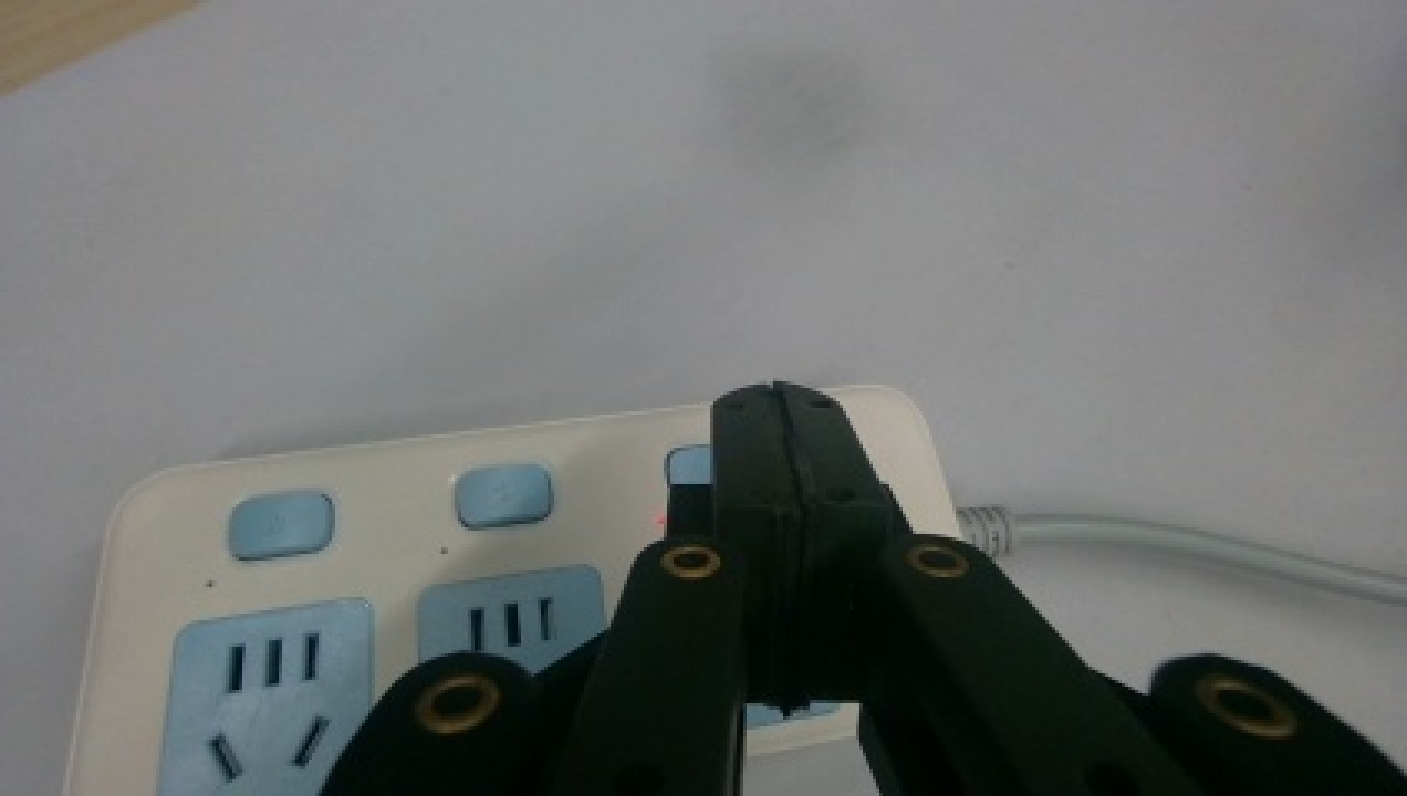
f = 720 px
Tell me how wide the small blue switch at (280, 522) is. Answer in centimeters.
1.2 centimeters

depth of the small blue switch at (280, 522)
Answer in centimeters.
13.7 centimeters

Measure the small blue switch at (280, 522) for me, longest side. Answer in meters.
0.019 meters

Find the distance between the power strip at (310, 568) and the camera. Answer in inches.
5.3 inches

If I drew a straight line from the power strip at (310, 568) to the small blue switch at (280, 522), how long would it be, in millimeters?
11 millimeters

